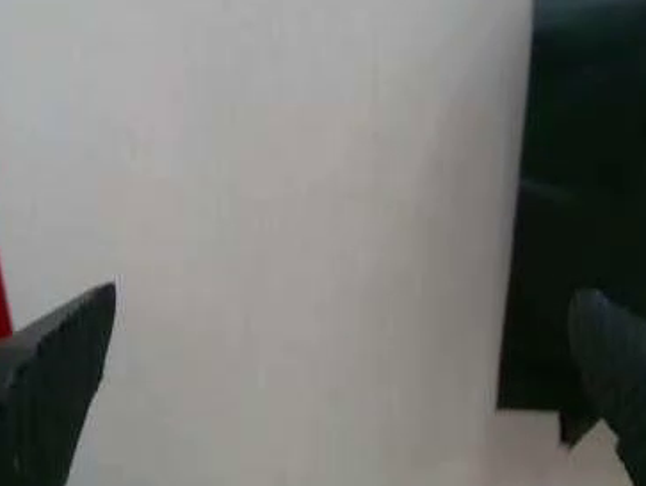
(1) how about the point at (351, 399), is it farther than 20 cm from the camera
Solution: Yes
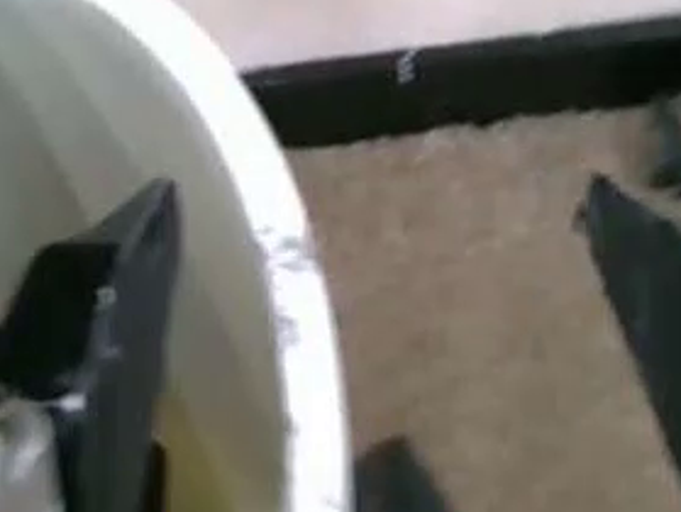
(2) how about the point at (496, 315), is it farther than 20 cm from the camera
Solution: Yes
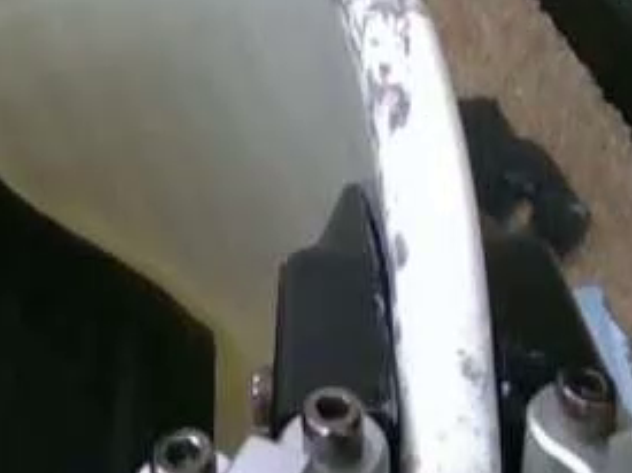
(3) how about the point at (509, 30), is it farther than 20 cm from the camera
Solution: Yes
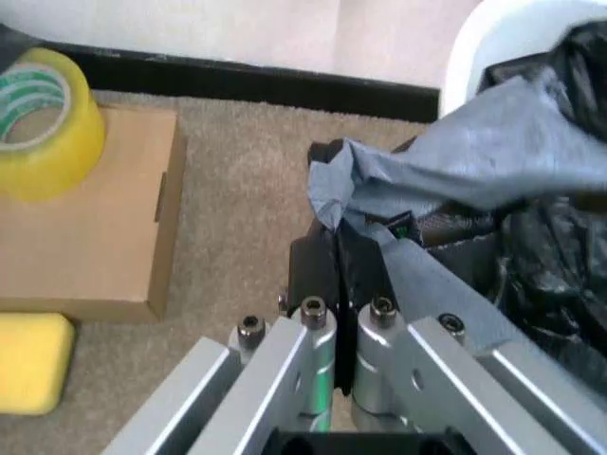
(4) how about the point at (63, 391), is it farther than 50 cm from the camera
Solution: No
